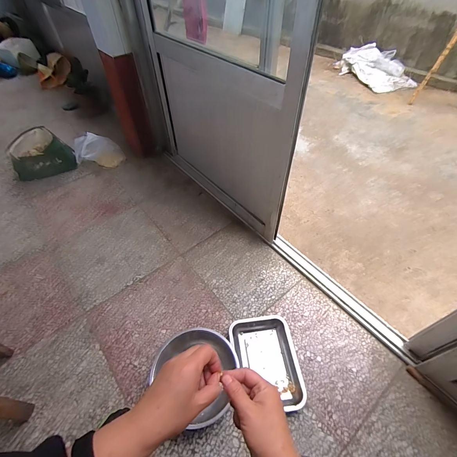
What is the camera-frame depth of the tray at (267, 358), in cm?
77.9
